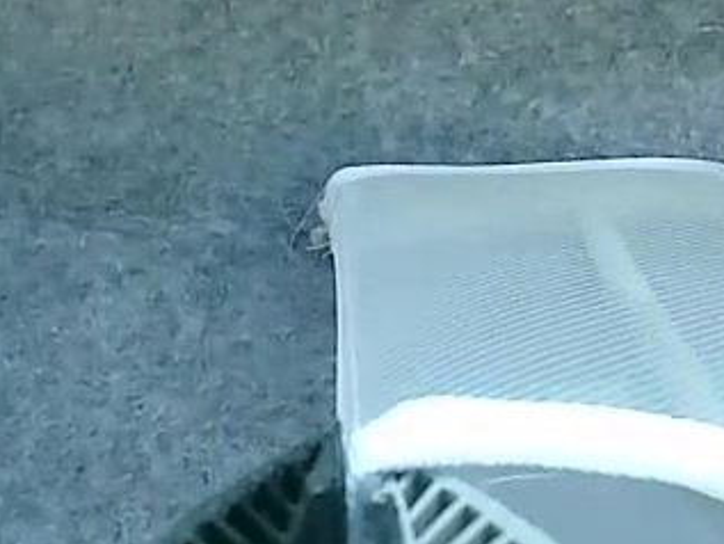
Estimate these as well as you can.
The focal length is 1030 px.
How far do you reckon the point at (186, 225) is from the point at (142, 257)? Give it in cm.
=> approx. 1.6 centimeters
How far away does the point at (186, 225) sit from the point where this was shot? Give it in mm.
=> approx. 303 millimeters
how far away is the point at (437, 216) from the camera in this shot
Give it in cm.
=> approx. 28.4 centimeters
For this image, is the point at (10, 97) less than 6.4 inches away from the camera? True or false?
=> false
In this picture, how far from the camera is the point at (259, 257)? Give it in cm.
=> approx. 30.1 centimeters
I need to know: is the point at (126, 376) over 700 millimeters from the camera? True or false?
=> false
